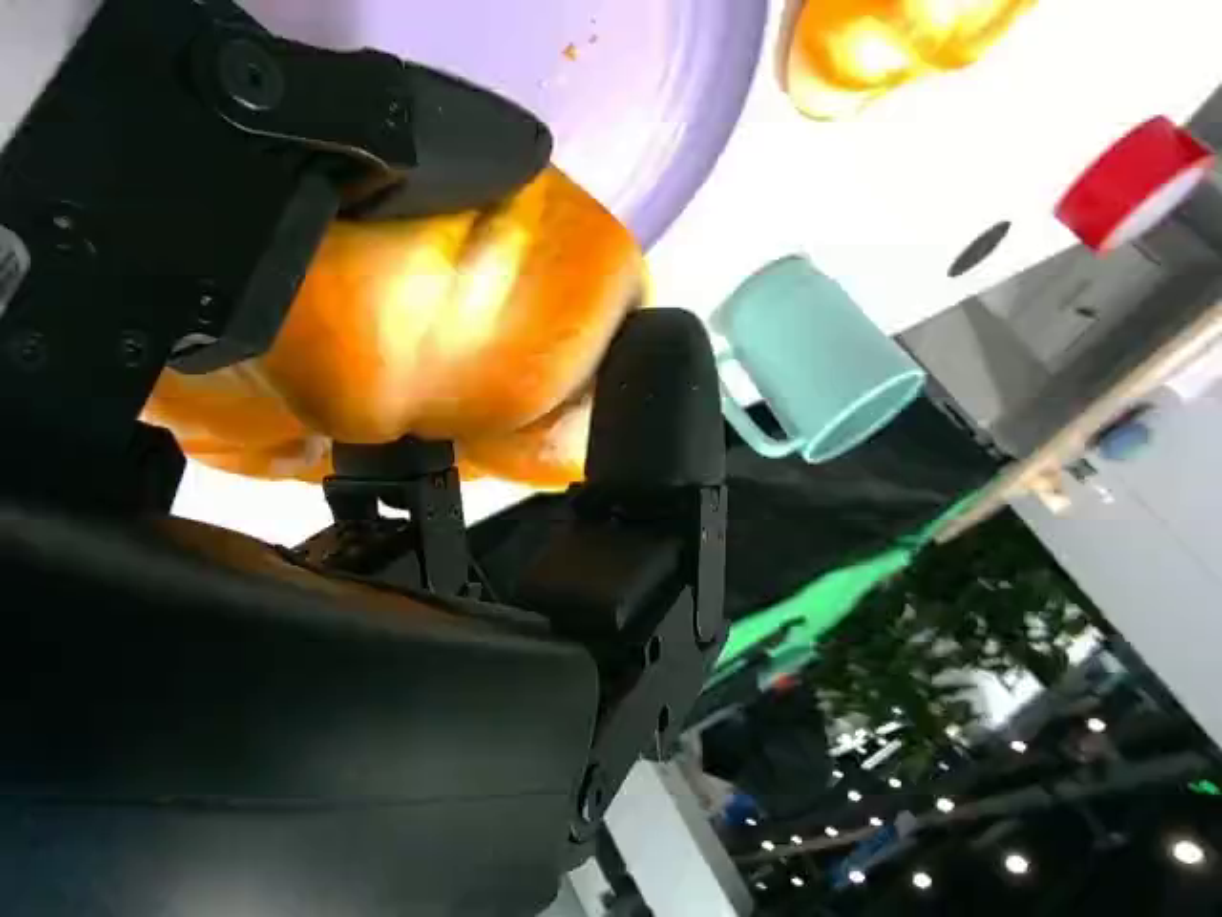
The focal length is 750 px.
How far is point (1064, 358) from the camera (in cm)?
203.1
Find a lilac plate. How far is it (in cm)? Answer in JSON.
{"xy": [638, 85], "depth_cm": 24.0}
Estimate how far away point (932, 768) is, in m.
4.238
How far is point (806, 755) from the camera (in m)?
3.156
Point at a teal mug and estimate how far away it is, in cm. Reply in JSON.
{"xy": [829, 373], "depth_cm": 37.5}
